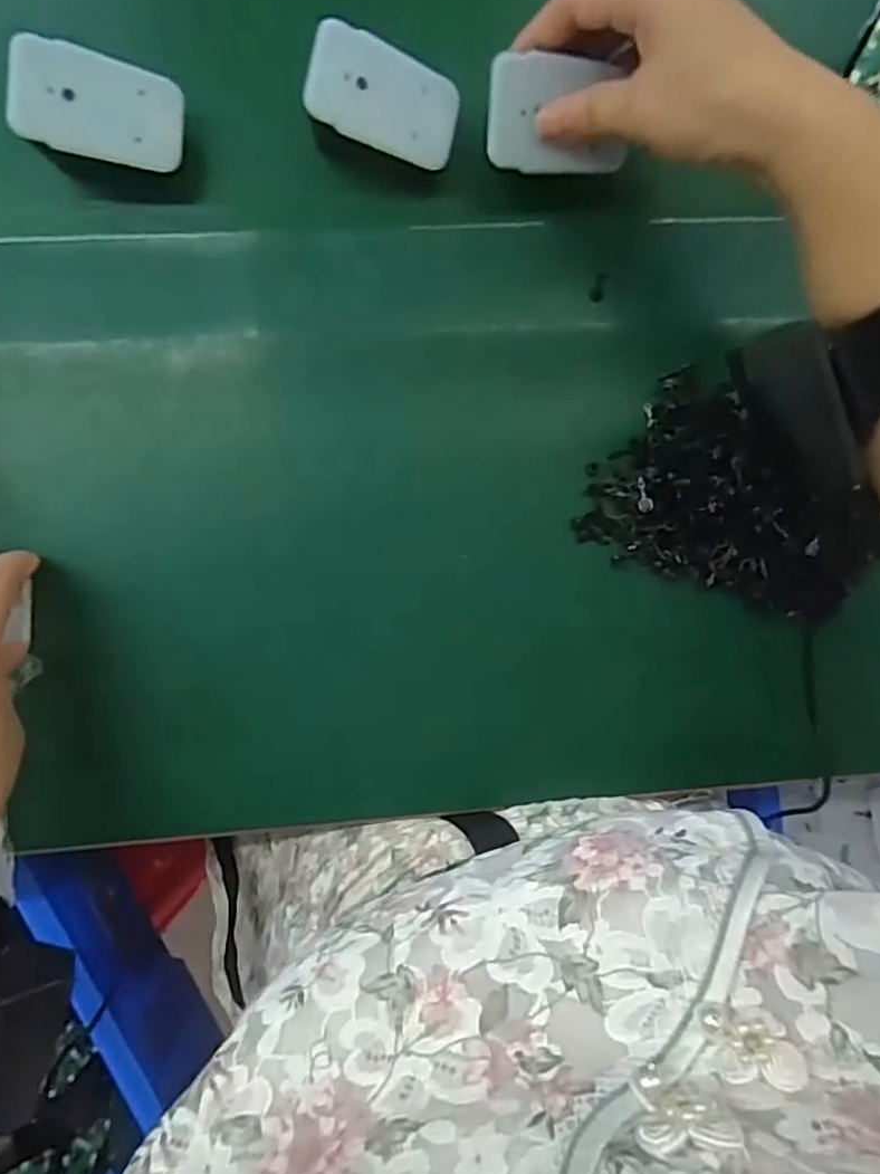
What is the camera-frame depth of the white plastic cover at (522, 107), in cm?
31.1
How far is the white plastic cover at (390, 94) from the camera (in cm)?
31.1
